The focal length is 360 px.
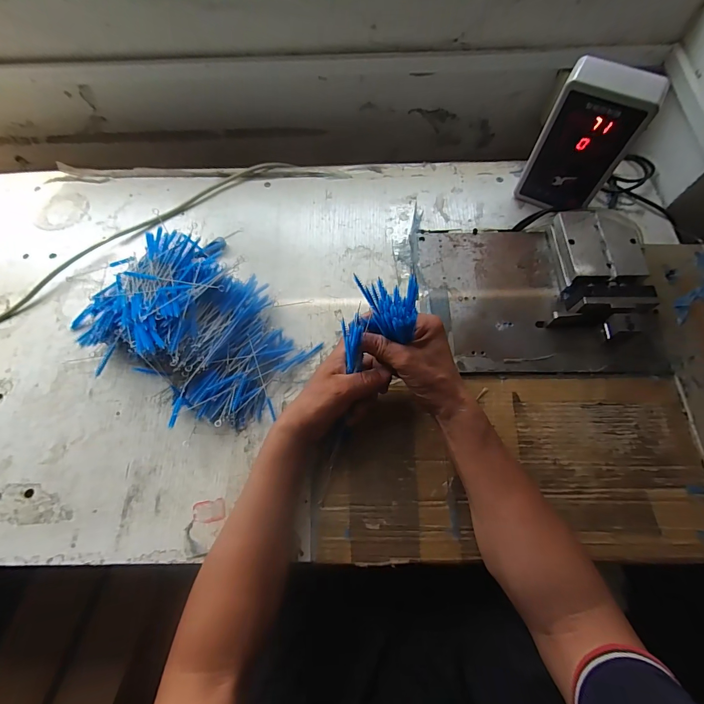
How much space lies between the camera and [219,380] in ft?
1.473

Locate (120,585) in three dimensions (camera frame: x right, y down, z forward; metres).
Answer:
(-0.474, 0.478, 0.740)

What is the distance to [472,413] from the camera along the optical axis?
36.5 centimetres

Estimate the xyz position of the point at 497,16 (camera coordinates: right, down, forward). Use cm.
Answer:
(21.3, -49.1, 52.8)

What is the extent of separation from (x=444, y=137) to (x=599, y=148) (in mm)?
309

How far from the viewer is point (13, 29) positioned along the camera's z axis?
1.754 ft

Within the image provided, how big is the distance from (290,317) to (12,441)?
0.377 metres

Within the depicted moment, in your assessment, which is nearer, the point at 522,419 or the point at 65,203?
the point at 522,419

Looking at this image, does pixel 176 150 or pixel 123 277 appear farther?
pixel 176 150

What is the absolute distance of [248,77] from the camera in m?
0.596

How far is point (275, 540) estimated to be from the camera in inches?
14.41

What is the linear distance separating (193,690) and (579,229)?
0.669 metres

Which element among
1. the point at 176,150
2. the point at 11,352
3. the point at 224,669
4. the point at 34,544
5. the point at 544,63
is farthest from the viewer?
the point at 176,150

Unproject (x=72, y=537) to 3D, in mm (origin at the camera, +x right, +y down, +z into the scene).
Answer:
(-318, 210, 410)

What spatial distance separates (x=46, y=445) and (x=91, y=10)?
23.71 inches

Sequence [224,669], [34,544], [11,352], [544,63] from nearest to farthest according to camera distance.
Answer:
[224,669]
[34,544]
[11,352]
[544,63]

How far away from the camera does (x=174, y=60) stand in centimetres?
56.9

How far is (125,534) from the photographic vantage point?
0.410 meters

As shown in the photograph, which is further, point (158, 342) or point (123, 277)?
point (123, 277)

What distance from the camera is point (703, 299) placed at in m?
0.509

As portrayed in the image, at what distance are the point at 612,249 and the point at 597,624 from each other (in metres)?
0.440

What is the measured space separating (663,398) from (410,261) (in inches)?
14.83

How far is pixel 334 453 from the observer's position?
16.68 inches
